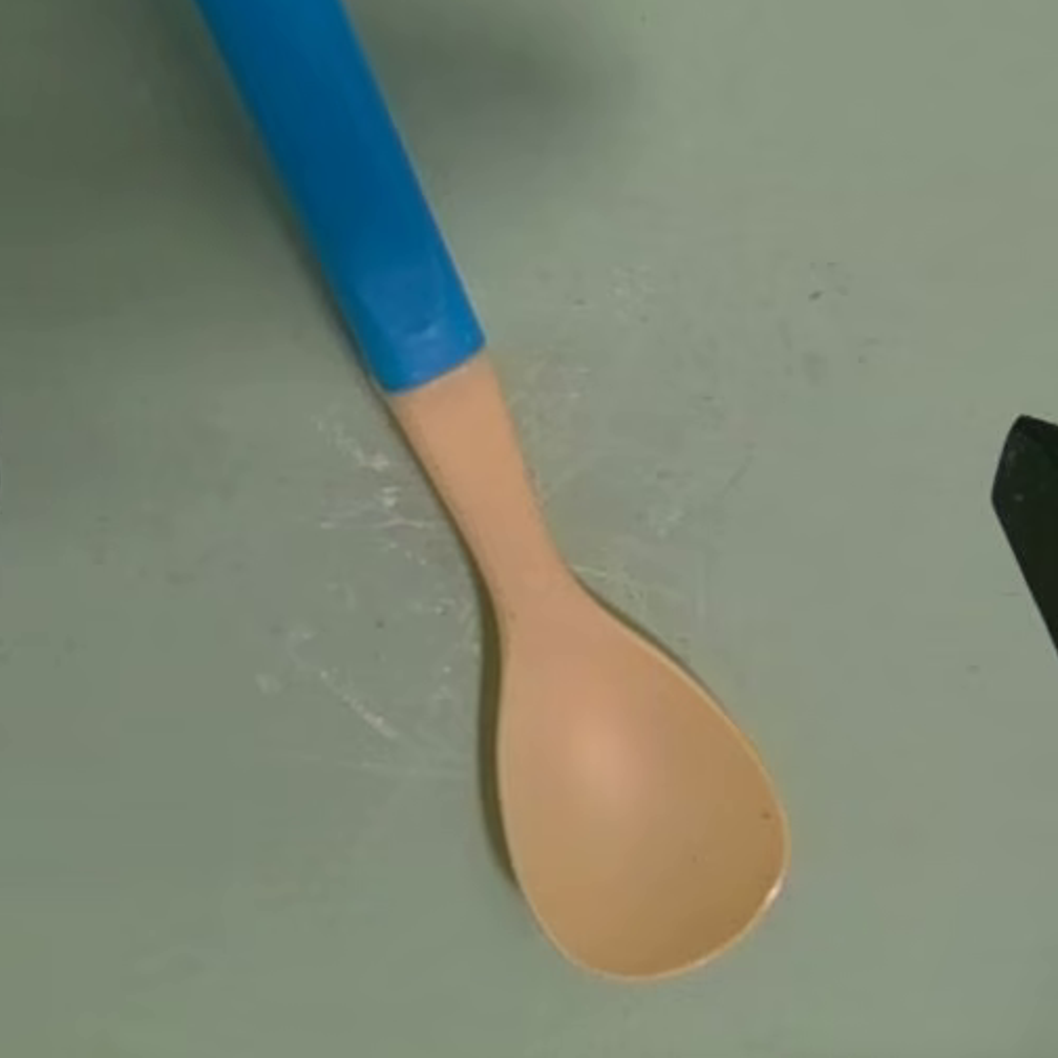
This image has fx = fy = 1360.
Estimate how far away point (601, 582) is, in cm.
19.5
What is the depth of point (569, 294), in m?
0.180
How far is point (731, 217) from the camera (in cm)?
18.3
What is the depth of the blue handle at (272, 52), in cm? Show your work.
Actual size ~ 1.4 cm
Edge pixels: (230, 71), (350, 20)
Apparent size = sqrt((350 - 230)**2 + (71 - 20)**2) = 130 px
Distance from the camera = focal length * actual size / apparent size = 1360 * 1.4 / 130 = 14.6 cm
